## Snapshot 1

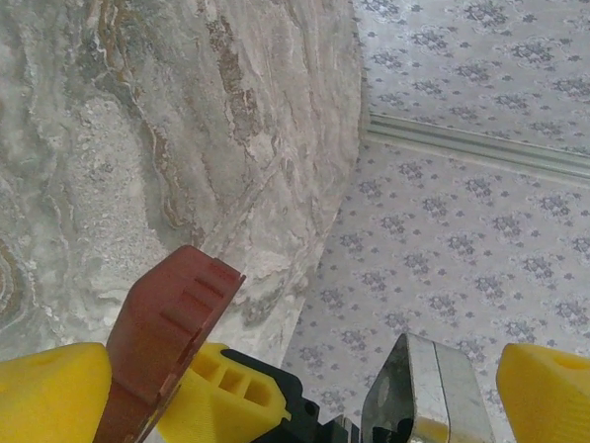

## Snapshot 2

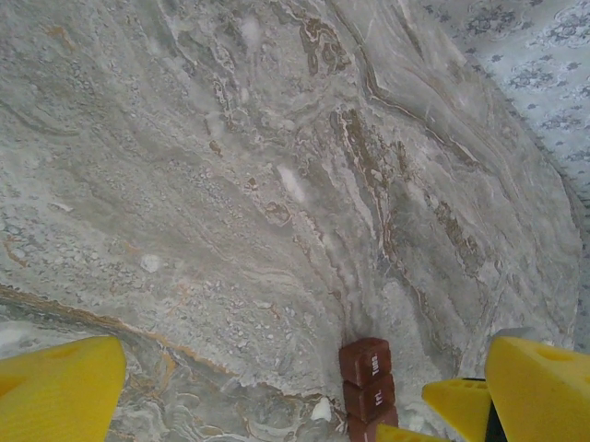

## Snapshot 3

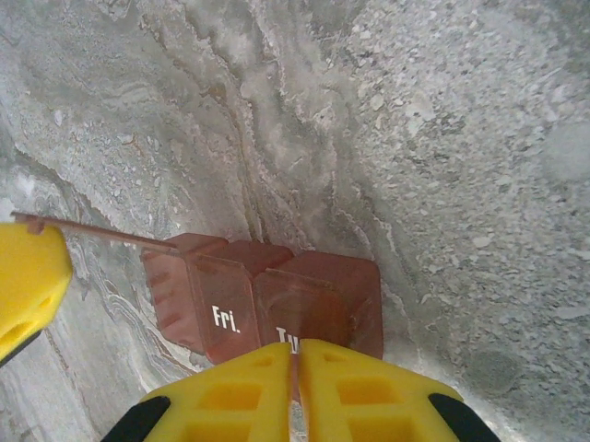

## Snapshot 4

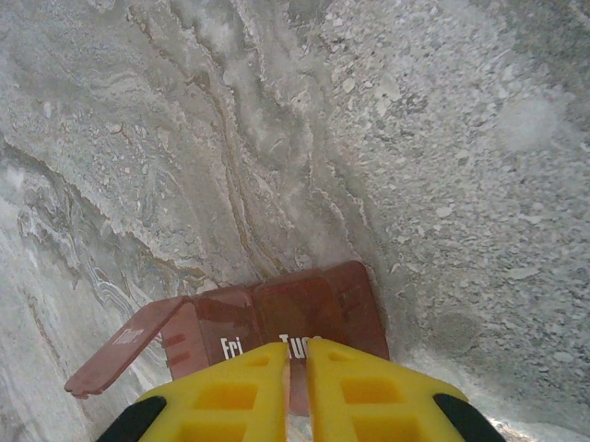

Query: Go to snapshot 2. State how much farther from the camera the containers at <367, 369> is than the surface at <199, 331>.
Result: 5.8 cm
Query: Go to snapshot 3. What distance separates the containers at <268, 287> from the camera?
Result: 9.8 cm
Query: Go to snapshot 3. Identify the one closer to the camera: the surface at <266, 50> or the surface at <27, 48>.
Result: The surface at <266, 50>
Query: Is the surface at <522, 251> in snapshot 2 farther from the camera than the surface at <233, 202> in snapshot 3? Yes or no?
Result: Yes
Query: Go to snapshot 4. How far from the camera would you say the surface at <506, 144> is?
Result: 8.4 cm
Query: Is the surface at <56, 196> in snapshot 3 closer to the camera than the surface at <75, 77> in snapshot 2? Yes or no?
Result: No
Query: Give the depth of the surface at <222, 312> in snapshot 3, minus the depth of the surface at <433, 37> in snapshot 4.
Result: 2.0 cm
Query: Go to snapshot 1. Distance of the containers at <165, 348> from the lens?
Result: 9.6 cm
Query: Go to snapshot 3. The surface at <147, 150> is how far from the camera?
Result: 16.9 cm
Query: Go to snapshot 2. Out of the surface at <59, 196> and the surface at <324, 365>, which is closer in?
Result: The surface at <59, 196>
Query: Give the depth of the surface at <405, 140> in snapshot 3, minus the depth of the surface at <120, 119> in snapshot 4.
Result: -8.4 cm
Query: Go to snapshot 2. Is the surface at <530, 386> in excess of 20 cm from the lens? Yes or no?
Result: No
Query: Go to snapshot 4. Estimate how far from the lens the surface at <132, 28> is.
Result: 16.7 cm
